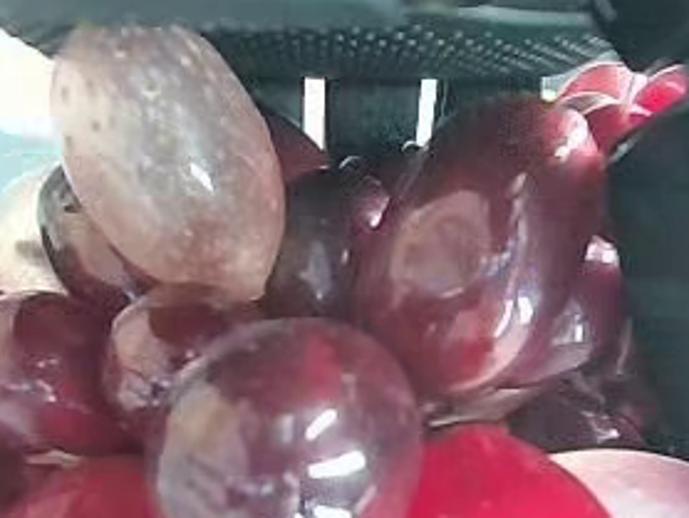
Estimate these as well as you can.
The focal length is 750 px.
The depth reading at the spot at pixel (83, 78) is 6 centimeters.
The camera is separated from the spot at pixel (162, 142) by 7 centimeters.
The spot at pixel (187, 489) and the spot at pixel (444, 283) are 3 centimeters apart.
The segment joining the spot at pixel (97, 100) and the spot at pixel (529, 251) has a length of 4 centimeters.
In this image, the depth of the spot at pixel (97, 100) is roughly 6 centimeters.
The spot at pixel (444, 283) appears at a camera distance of 6 centimeters.
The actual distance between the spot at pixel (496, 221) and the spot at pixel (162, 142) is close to 3 centimeters.
